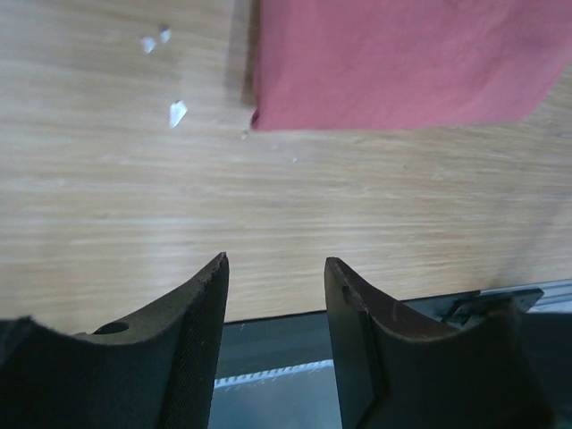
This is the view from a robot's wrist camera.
Ignoring sideways offset, the salmon-red soft cloth t-shirt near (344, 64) is ahead of the fingertips along the tool axis by 12 cm.
Relative to the jaws, the side-to-side position of the salmon-red soft cloth t-shirt is 4 cm right.
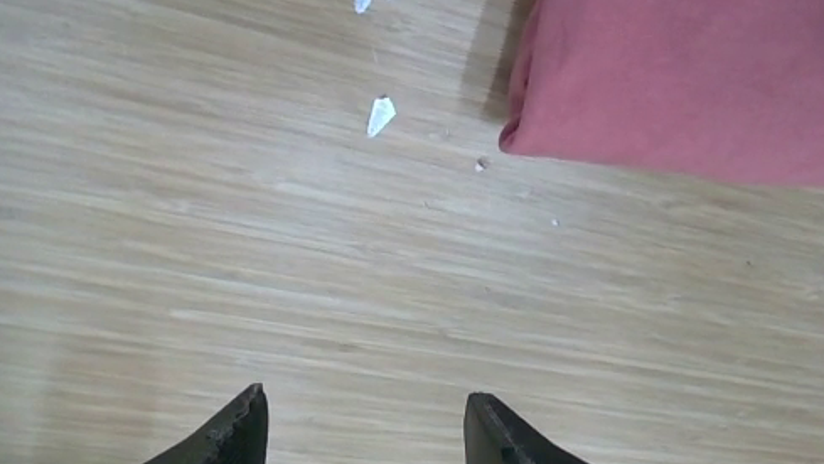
Ignoring sideways offset, the salmon-red soft cloth t-shirt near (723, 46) is ahead of the fingertips along the tool axis by 14 cm.
Relative to the jaws, the side-to-side position of the salmon-red soft cloth t-shirt is 13 cm right.
